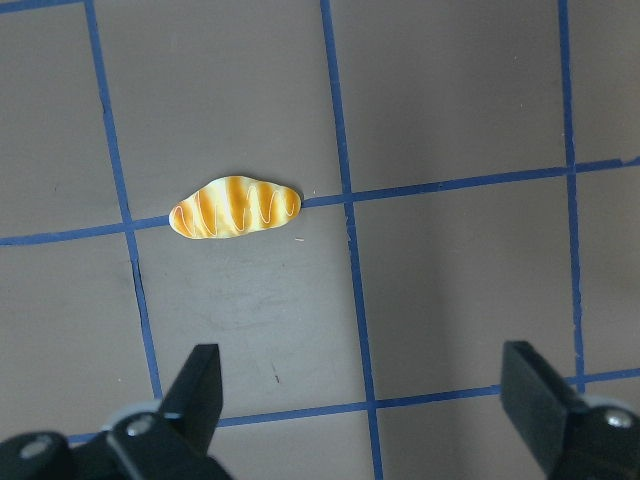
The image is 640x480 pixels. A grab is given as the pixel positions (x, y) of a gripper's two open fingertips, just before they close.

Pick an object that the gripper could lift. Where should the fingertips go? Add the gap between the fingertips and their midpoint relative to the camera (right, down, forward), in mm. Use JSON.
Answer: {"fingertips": [[226, 166], [245, 242]], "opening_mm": 82, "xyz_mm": [-97, -35, 494]}

